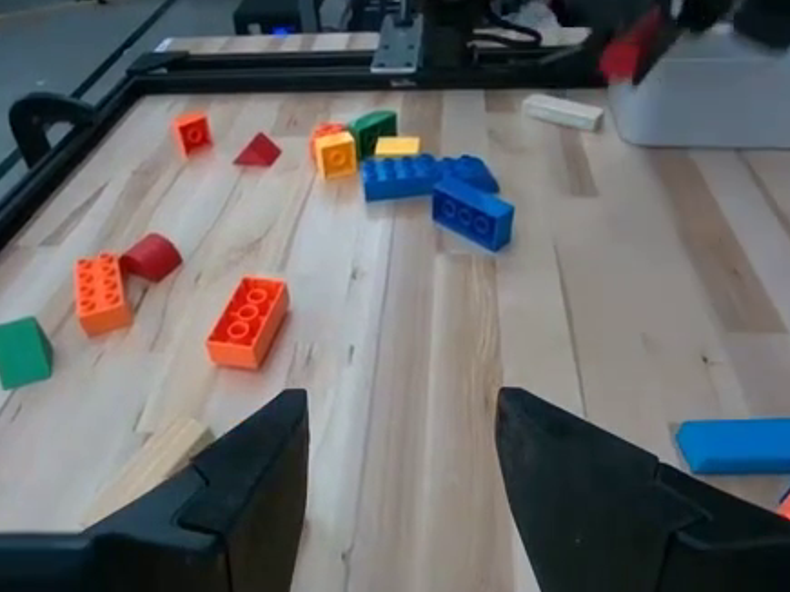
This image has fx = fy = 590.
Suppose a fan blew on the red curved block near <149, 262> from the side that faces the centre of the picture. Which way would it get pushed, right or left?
Left.
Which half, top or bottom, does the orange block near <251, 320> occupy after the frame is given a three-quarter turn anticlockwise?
Top.
